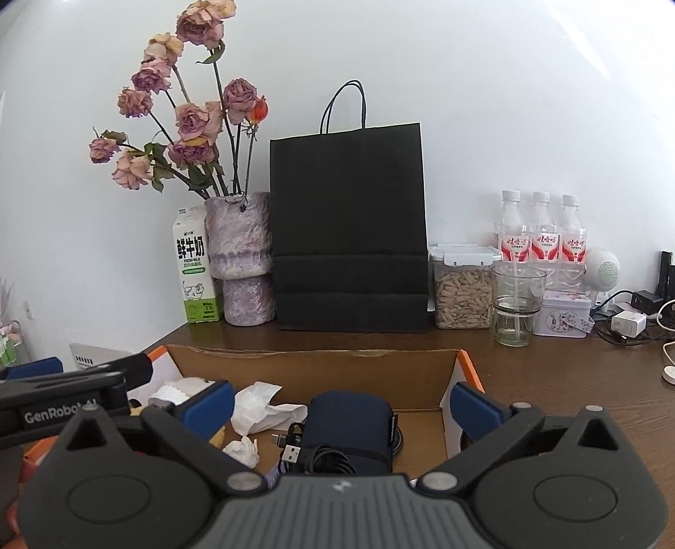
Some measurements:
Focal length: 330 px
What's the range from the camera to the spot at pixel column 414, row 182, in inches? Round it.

18 in.

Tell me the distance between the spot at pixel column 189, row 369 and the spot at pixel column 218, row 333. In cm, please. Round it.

23 cm.

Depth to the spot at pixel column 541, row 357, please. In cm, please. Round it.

38 cm.

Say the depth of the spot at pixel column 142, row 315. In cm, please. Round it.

80 cm.

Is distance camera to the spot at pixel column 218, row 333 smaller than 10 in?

No.

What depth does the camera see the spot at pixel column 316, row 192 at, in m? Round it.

0.52 m.

